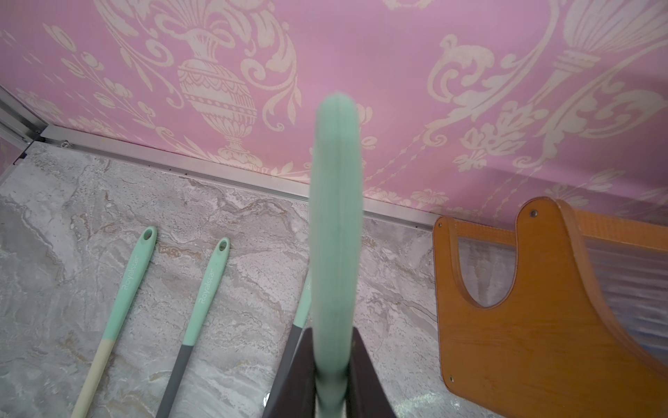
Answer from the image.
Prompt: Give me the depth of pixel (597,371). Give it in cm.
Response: 13.1 centimeters

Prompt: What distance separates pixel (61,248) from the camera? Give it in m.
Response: 0.273 meters

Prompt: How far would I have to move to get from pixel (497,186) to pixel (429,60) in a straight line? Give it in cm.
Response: 18.8 centimeters

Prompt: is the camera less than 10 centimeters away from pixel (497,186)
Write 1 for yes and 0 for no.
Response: 0

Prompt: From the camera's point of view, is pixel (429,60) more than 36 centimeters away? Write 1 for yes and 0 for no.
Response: 0

